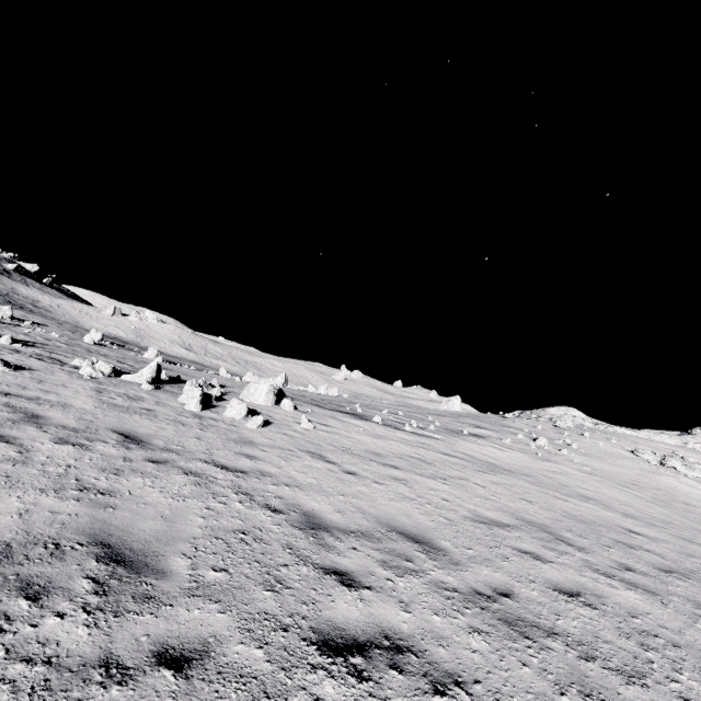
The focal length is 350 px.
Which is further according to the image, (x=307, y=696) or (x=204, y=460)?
(x=204, y=460)

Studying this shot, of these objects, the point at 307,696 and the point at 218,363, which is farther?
the point at 218,363

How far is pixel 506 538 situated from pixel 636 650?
8.48 ft

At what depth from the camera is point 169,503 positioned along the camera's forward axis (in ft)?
15.9

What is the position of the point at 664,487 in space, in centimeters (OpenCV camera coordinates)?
(1616, 708, 1805)

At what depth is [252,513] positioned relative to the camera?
5180mm

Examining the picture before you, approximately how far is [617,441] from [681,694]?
98.0 feet

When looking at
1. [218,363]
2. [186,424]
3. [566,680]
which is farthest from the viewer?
[218,363]

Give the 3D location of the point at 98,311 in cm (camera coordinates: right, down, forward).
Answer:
(-5393, -831, 7488)

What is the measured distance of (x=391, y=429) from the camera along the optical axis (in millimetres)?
15812

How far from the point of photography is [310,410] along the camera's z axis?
15.5 meters

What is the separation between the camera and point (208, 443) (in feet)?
26.1

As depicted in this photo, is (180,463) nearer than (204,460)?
Yes

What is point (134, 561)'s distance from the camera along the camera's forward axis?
11.6 feet

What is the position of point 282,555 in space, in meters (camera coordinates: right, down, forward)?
(-0.84, 2.51, 4.29)

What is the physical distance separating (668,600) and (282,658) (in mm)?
6986

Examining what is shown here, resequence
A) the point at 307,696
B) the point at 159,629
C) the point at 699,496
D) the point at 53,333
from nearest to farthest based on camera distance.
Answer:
the point at 307,696 < the point at 159,629 < the point at 699,496 < the point at 53,333

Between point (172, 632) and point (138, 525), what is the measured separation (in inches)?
68.3

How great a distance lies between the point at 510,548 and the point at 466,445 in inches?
413

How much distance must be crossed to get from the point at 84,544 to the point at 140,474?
1988 mm

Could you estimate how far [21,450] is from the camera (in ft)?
17.3

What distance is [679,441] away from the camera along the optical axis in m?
35.0

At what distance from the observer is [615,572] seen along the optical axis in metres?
6.60
